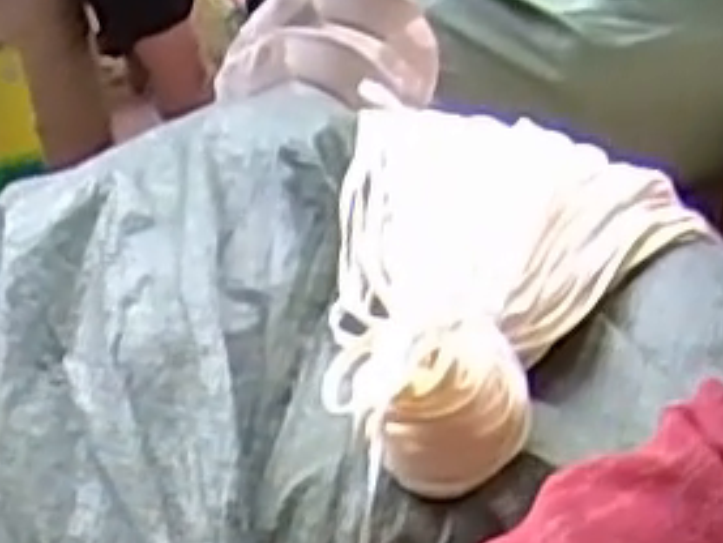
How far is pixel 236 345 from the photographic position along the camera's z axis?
0.88 metres

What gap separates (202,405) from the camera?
821 millimetres

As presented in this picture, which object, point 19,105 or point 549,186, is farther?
point 19,105

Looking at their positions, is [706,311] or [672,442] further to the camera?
[706,311]

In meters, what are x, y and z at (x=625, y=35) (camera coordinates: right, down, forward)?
(0.231, -0.207, 1.300)

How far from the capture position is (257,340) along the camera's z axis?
87.8 cm

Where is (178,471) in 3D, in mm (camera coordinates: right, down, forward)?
(-99, 109, 823)

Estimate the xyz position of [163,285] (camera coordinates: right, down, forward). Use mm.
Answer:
(-116, 8, 889)

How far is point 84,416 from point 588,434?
29.2cm

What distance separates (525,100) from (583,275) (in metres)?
0.46

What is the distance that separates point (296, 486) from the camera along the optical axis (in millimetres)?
790

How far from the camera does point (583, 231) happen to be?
2.970ft

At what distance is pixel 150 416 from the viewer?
852mm

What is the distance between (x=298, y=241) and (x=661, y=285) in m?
0.22

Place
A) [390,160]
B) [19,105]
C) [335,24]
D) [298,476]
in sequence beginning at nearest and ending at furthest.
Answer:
[298,476]
[390,160]
[335,24]
[19,105]

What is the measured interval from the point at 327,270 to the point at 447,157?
0.395 ft

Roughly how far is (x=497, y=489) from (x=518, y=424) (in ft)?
0.12

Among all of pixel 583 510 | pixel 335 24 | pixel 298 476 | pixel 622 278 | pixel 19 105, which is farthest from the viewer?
pixel 19 105

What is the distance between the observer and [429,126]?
3.303 feet

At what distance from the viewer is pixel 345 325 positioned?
885 millimetres

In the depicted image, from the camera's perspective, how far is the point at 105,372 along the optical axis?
2.902ft

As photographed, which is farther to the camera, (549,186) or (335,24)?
(335,24)

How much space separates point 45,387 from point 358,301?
0.631 ft
